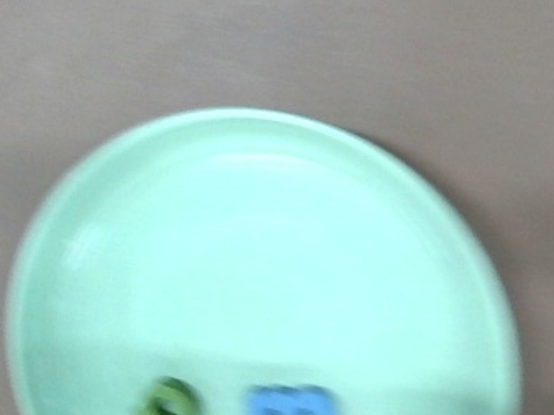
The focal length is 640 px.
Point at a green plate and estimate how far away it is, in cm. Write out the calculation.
Location: (225, 251)
Edge pixels: (7, 335), (509, 315)
Size in pixels = √((509 - 7)² + (335 - 315)²) = 502 px
Physical size ≈ 19.7 cm
Depth = focal length · physical size / size in pixels = 640 · 19.7 / 502 = 25.1 cm
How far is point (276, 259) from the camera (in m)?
0.254
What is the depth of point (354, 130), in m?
0.243
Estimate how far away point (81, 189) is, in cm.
24.0
